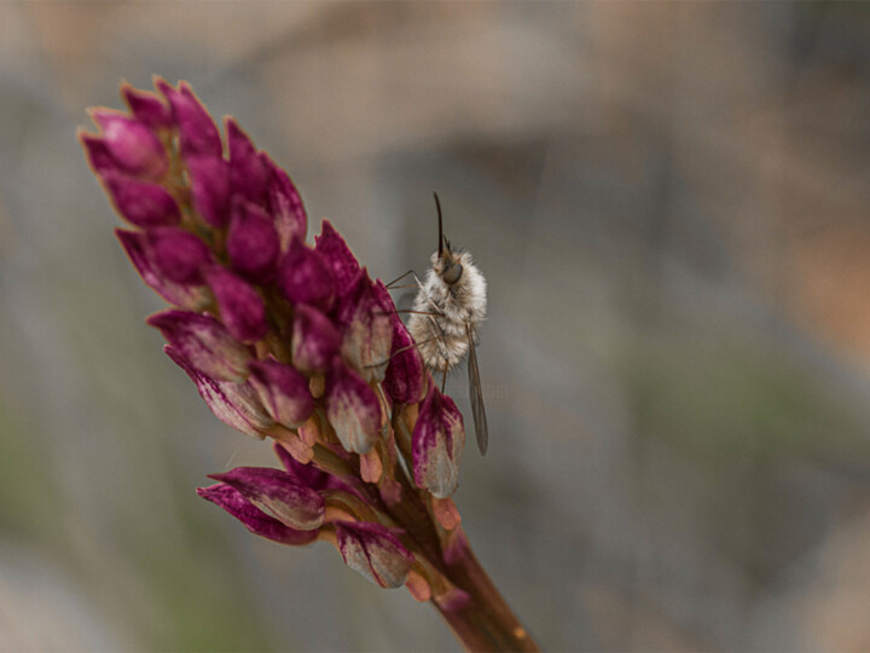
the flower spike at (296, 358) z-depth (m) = 0.07
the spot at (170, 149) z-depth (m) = 0.07
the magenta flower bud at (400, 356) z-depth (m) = 0.07
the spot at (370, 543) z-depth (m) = 0.07
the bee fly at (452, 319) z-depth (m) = 0.08
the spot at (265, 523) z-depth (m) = 0.07
